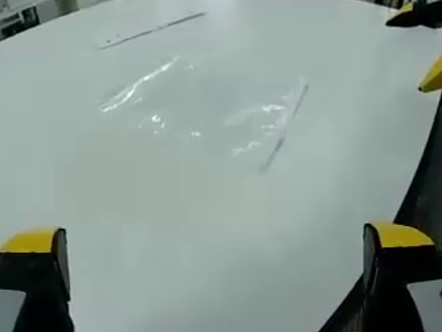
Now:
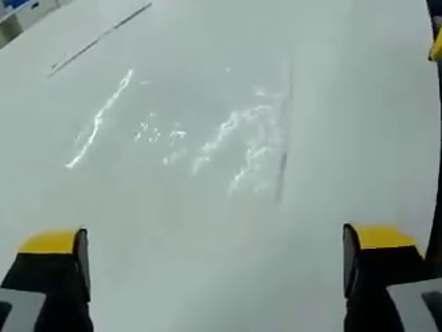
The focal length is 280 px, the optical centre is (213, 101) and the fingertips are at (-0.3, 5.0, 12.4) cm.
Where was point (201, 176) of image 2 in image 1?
[199, 160]
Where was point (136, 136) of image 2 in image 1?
[153, 117]
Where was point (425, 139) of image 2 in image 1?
[403, 161]
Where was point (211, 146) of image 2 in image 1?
[215, 135]
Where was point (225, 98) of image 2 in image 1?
[241, 99]
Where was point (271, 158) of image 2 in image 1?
[264, 153]
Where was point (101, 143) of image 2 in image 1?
[121, 116]
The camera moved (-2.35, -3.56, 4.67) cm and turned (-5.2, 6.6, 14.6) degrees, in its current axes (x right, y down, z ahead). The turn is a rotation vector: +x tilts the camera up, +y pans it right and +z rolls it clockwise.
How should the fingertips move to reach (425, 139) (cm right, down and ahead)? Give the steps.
In image 1: (403, 161)
Lens distortion: too large to triangulate
Depth by eye ~ 19.8 cm
Right of the camera ~ 19.1 cm
Down from the camera ~ 3.5 cm
Offset = (right, down, depth) - fingertips = (19.1, 3.5, 19.8) - (-0.3, 5.0, 12.4) = (19.4, -1.5, 7.4) cm
Between the fingers? no
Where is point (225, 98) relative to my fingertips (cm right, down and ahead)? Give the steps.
In image 1: (241, 99)
Lens distortion: small
Without the rotation = (241, 99) rotated by (5.2, -6.6, -14.6) degrees = (204, 71)
Shift in y = 71 - 98 = -27 px
Pixels from centre = 71 - 101 = -30 px
Depth = (focal length * move down - pixels from centre * move ahead) / shift = (280 * (-3.56) - (-30) * 4.67) / (-27) = (-996.8 - (-140.1)) / (-27) = -856.7 / (-27) = 31.7 cm
Right of the camera = (x - centre x) * depth / focal length = (225 - 213) * 31.7 / 280 = 1.4 cm
Down from the camera = (y - centre y) * depth / focal length = (98 - 101) * 31.7 / 280 = -0.3 cm
Offset = (right, down, depth) - fingertips = (1.4, -0.3, 31.7) - (-0.3, 5.0, 12.4) = (1.7, -5.3, 19.3) cm
Between the fingers? no
